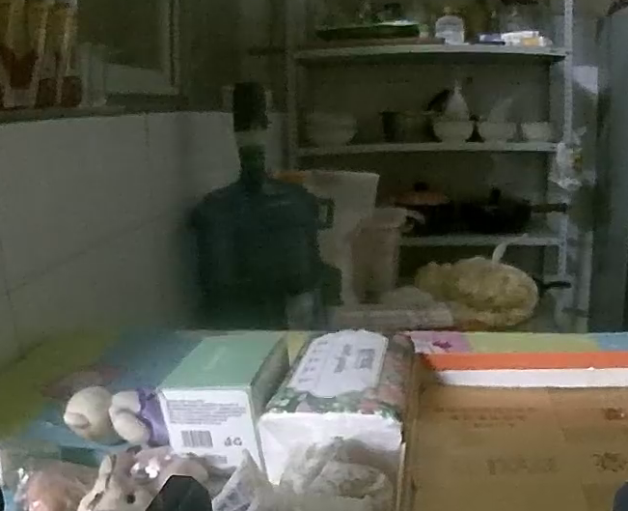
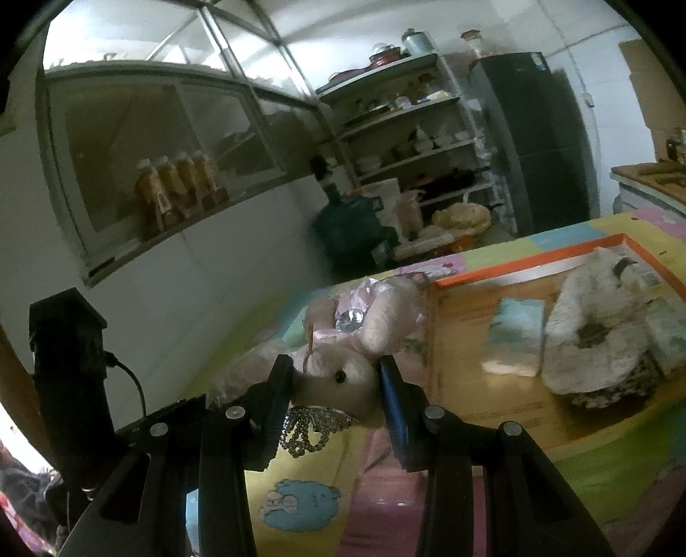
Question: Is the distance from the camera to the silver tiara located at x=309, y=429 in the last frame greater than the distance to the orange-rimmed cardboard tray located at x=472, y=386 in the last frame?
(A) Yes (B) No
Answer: B

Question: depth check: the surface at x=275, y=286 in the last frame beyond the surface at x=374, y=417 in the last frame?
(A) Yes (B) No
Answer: A

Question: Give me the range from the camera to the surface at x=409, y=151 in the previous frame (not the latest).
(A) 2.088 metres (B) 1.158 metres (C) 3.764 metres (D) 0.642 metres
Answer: A

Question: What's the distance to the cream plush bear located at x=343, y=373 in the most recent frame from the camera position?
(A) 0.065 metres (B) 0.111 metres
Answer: B

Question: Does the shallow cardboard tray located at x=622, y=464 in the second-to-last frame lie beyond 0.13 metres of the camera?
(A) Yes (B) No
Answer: A

